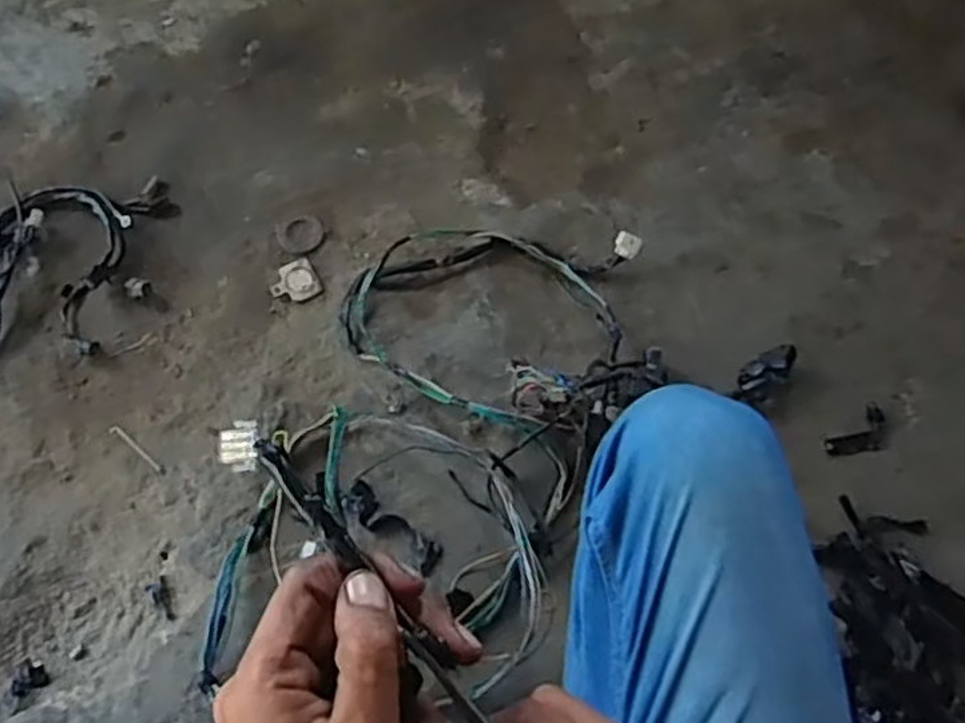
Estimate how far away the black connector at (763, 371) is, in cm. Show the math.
Edges: (732, 397), (797, 348)
Real size ≈ 8.4 cm
Apparent size = √((797 − 732)² + (397 − 348)²) = 81 px
Focal length ≈ 820 px
Depth = focal length × real size / apparent size = 820 × 8.4 / 81 = 85.0 cm
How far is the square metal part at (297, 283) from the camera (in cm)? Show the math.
Edges: (271, 294), (316, 271)
Real size ≈ 5.7 cm
Apparent size = √((316 − 271)² + (294 − 271)²) = 51 px
Depth = focal length × real size / apparent size = 820 × 5.7 / 51 = 91.6 cm
